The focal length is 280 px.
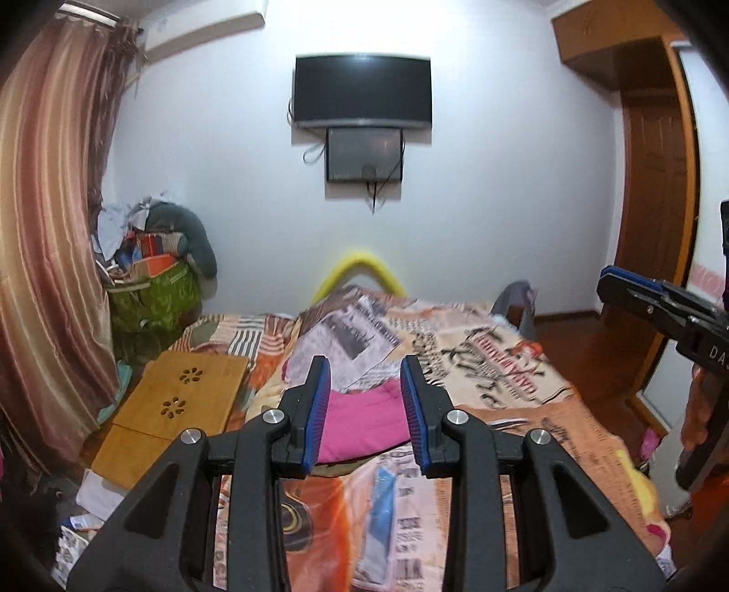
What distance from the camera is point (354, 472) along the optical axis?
41.0cm

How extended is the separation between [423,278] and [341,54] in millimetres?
1418

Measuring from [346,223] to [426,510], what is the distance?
56.49 inches

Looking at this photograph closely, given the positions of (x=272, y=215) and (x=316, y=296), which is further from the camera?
(x=316, y=296)

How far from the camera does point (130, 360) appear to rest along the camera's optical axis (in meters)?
1.300

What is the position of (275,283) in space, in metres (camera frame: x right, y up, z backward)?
(-0.548, 0.066, -1.632)

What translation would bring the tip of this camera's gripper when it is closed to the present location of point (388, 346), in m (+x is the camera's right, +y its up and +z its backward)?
(0.062, -0.108, -0.618)

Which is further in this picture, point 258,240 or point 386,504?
point 258,240

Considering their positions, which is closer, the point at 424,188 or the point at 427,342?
the point at 427,342

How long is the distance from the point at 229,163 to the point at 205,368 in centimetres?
119.4

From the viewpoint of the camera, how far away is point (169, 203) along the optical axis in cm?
124.4

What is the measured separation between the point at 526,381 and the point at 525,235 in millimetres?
1373

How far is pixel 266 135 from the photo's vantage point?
1306mm

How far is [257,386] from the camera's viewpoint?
2.592 ft

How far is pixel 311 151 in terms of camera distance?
136.9cm

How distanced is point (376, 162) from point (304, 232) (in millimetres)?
560

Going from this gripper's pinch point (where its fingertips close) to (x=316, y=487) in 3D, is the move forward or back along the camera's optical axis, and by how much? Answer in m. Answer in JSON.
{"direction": "forward", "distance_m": 0.256}

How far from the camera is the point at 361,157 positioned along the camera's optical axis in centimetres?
133.0

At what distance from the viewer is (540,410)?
495 mm

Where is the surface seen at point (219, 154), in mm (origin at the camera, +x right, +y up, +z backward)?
(-846, 808, -1314)

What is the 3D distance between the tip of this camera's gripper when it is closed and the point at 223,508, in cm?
42.6

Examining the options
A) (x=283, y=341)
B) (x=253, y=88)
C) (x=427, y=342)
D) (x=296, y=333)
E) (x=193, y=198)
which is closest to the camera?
(x=427, y=342)

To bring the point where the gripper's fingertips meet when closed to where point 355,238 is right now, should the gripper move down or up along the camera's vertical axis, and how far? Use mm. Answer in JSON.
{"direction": "up", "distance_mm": 350}

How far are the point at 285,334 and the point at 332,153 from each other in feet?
3.076

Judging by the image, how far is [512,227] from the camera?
5.266 feet

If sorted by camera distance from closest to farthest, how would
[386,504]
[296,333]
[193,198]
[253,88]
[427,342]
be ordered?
1. [386,504]
2. [427,342]
3. [296,333]
4. [253,88]
5. [193,198]

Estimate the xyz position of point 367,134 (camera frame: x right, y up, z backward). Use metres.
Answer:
(0.006, 0.825, -1.286)
